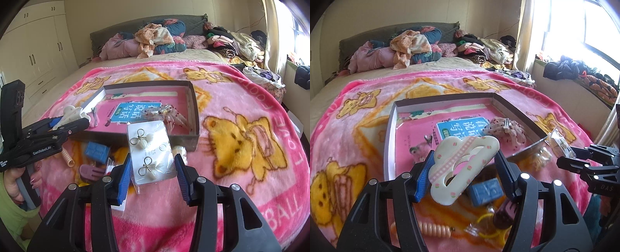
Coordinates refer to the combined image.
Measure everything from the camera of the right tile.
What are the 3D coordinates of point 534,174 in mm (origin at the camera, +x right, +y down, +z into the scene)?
(132, 96, 186)

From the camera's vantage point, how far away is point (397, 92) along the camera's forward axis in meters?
0.393

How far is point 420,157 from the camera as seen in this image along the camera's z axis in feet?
0.536

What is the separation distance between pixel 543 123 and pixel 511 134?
0.704 ft

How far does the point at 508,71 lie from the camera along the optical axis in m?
1.477

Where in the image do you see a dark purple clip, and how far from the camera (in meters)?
[505, 213], 0.106 meters

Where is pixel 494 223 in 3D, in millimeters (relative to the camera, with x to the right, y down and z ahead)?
(36, 123, 105)

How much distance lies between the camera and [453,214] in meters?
0.124

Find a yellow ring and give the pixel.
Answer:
(488, 224)

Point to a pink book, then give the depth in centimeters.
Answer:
(457, 128), 25.7 centimeters

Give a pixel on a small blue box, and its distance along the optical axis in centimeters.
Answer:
[486, 191], 13.5 centimeters

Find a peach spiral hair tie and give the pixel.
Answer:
(434, 226)

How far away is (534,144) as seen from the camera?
0.188 metres

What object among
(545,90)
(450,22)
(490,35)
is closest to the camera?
(545,90)

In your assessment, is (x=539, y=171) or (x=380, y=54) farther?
(x=380, y=54)

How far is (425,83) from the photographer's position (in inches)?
18.80

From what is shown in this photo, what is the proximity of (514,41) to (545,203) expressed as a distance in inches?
90.54

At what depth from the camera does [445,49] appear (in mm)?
1388

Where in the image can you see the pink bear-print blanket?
(348,124)

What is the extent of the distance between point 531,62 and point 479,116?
1.821 meters

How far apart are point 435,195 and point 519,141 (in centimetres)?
19.9

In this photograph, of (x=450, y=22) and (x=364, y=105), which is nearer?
(x=364, y=105)

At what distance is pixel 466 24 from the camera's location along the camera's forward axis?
171.3 cm
